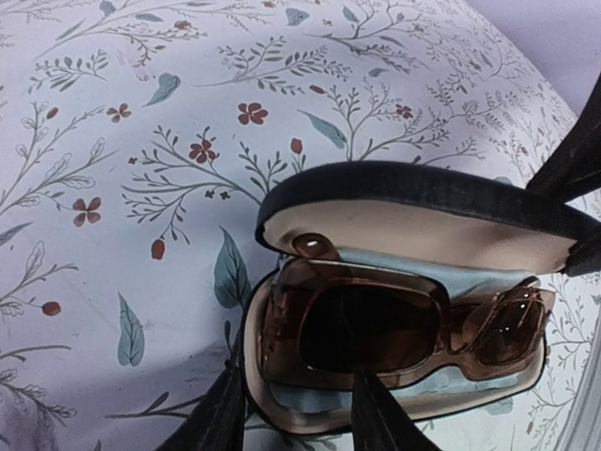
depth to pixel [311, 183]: 0.07 m
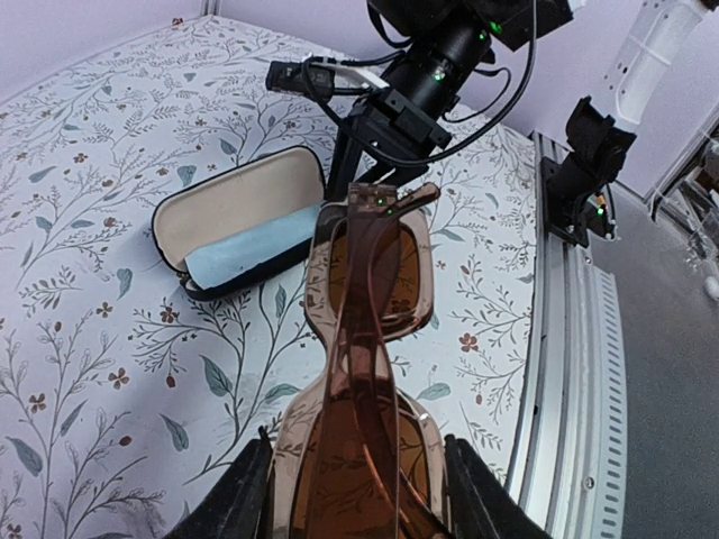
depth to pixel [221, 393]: 0.22 m
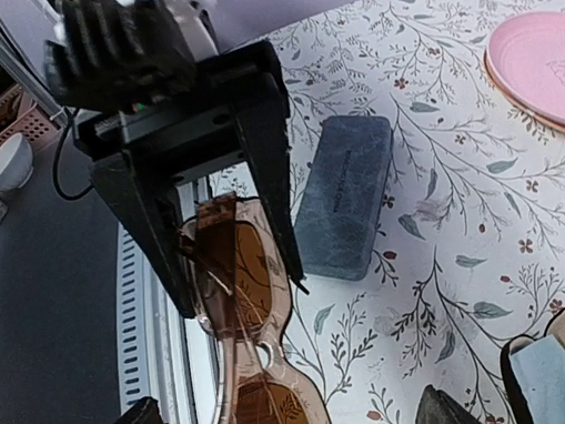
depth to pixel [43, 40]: 0.53 m
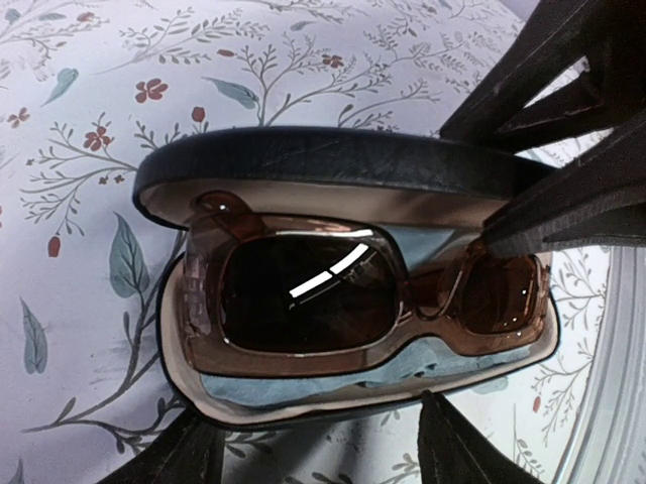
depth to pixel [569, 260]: 0.18 m
